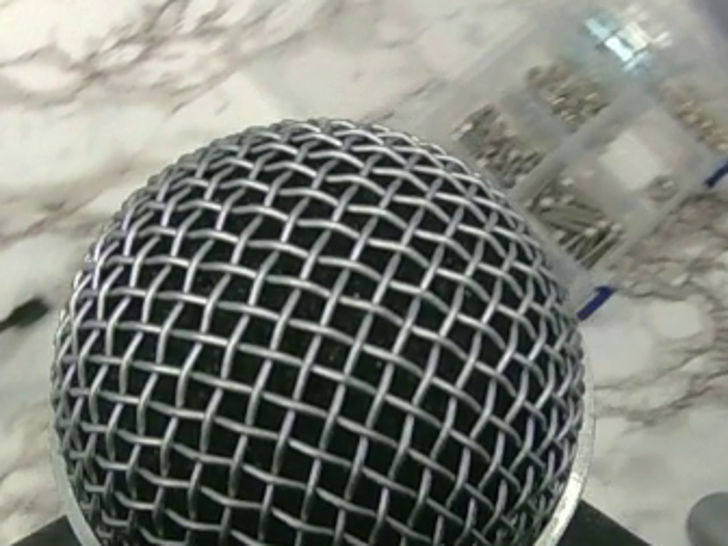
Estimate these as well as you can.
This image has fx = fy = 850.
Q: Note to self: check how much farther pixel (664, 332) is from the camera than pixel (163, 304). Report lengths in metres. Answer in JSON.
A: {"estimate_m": 0.414}
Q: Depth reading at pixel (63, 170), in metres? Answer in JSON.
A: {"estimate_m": 0.537}
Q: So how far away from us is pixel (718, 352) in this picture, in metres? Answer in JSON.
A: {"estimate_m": 0.485}
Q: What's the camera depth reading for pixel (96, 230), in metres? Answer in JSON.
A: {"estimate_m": 0.524}
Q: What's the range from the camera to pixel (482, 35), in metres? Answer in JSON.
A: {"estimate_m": 0.552}
